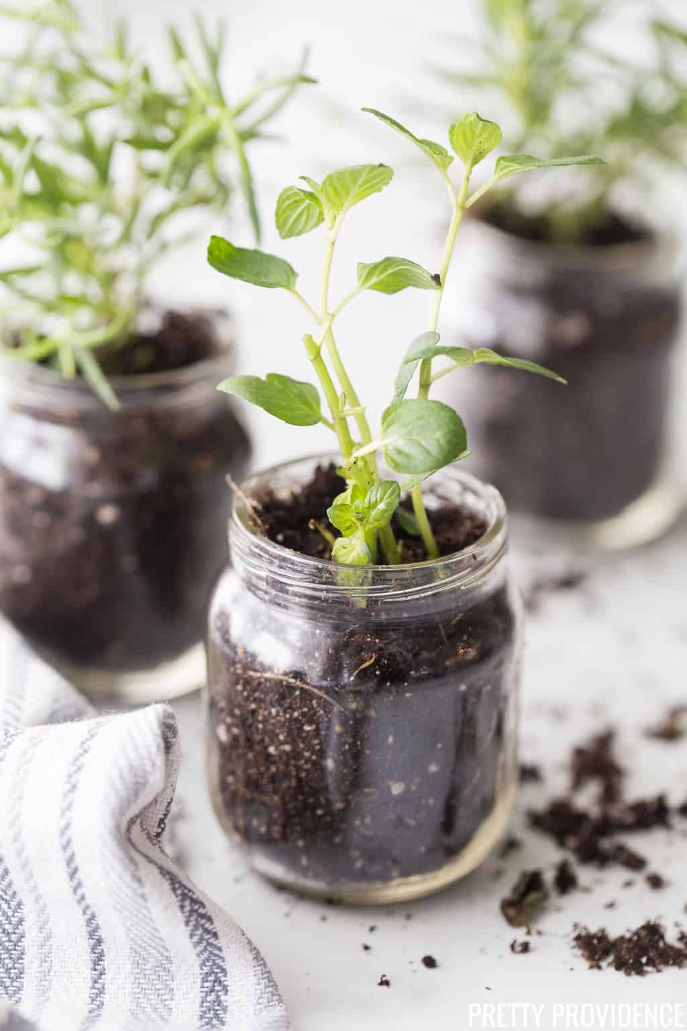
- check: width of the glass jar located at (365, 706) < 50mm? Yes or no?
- No
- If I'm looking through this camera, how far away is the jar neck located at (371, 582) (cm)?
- 36.6cm
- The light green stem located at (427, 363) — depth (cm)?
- 36.3cm
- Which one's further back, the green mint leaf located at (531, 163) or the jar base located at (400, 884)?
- The jar base
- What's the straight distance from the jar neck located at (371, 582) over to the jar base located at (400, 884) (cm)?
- 7.1cm
